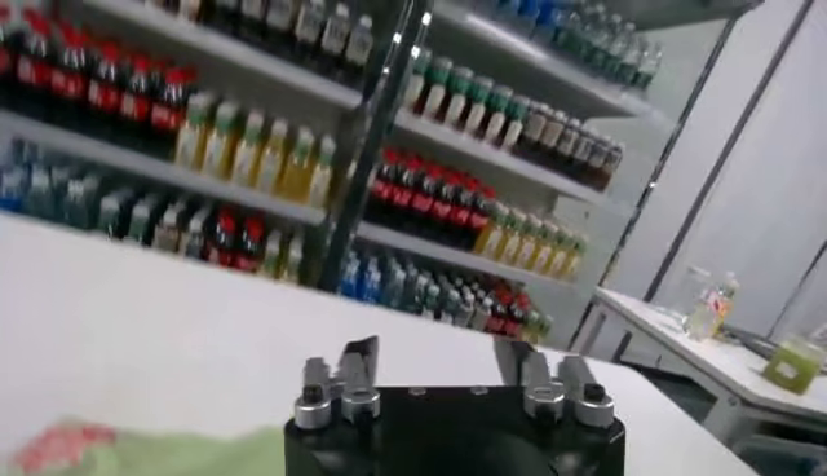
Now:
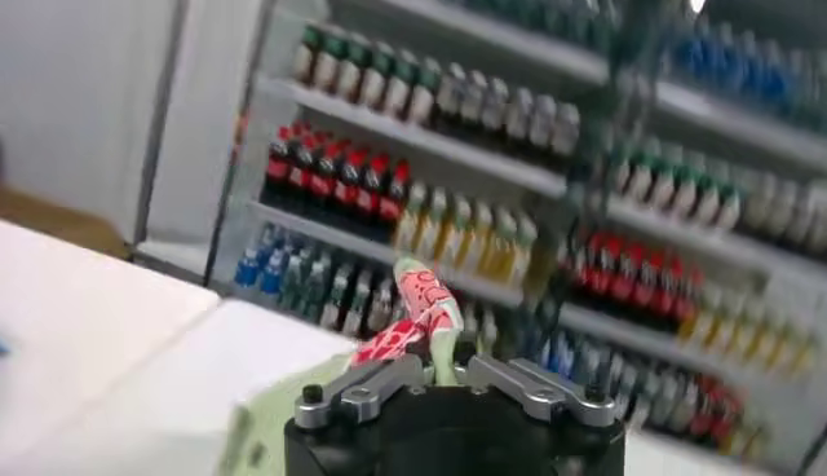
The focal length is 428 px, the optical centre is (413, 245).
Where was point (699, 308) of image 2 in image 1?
[492, 222]
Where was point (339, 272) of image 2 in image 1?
[111, 195]
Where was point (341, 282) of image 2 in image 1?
[112, 206]
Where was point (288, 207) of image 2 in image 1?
[22, 111]
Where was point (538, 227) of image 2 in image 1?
[336, 141]
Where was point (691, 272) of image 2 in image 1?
[484, 188]
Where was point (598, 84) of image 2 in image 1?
out of view
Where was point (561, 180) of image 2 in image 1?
[356, 93]
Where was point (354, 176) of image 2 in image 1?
[112, 76]
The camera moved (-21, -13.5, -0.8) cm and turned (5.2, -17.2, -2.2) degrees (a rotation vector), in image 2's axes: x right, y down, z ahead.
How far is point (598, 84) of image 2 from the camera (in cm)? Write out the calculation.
Match in image 1: out of view, so can't triangulate
Depth ≈ 125.1 cm
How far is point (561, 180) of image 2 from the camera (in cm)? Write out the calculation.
Match in image 1: (356, 93)
Lens distortion: small
Without the rotation = (356, 93) rotated by (-5.2, 17.2, 2.2) degrees = (490, 135)
Shift in x = 490 − 561 = -71 px
Pixels from centre = 490 − 413 = 77 px
Depth = (focal length × move right − pixels from centre × move ahead) / shift = (428 × (-21) − 77 × (-0.8)) / (-71) = (-8988 − (-61.6)) / (-71) = -8926.4 / (-71) = 125.7 cm
